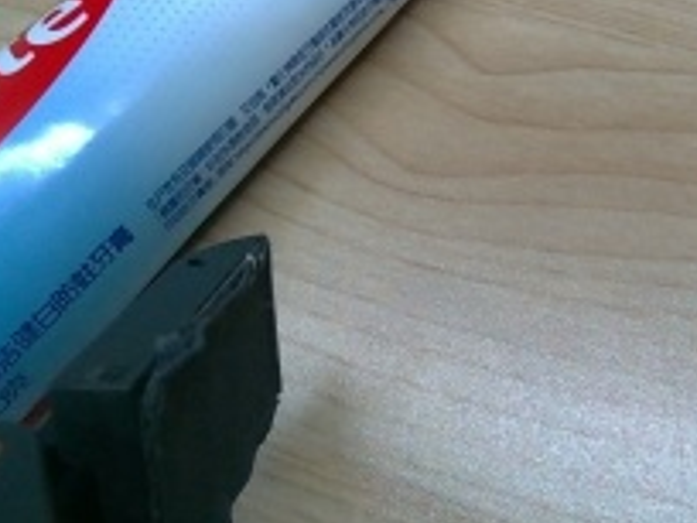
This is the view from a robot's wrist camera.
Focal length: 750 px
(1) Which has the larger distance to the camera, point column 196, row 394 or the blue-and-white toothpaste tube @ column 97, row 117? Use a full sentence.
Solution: Out of point column 196, row 394 and the blue-and-white toothpaste tube @ column 97, row 117, the one further from the camera is the blue-and-white toothpaste tube @ column 97, row 117.
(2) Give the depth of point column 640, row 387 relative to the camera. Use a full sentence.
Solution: The distance from the camera to point column 640, row 387 is 10.3 cm.
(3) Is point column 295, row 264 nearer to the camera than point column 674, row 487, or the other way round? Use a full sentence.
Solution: Of point column 295, row 264 and point column 674, row 487, the one nearer the lens is point column 674, row 487.
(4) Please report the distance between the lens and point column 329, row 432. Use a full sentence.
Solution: The camera sees point column 329, row 432 at a depth of 11.2 cm.
